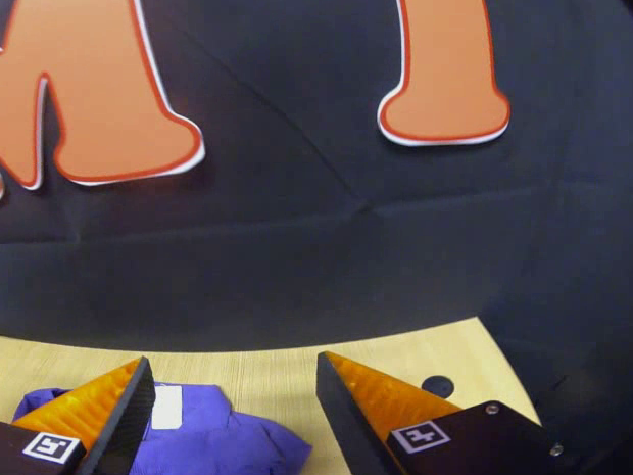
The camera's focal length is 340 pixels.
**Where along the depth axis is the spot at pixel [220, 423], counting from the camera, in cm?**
39.0

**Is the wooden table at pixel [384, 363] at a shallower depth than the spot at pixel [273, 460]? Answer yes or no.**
No

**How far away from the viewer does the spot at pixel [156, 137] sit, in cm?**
30.6

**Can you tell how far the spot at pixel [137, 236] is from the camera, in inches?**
14.8

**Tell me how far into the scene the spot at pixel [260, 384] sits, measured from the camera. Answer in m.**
0.477

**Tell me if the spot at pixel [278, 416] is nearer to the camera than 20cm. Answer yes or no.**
No

